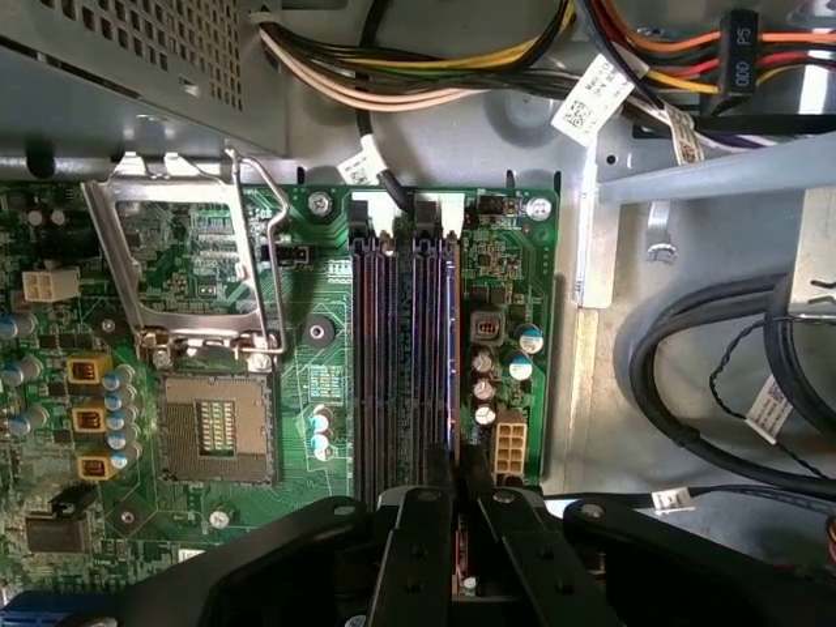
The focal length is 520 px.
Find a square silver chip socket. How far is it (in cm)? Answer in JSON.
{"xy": [216, 433], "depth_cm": 18.8}
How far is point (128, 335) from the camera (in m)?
0.183
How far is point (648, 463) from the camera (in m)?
0.200
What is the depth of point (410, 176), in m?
0.177
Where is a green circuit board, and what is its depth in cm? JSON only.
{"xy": [158, 328], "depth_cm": 17.8}
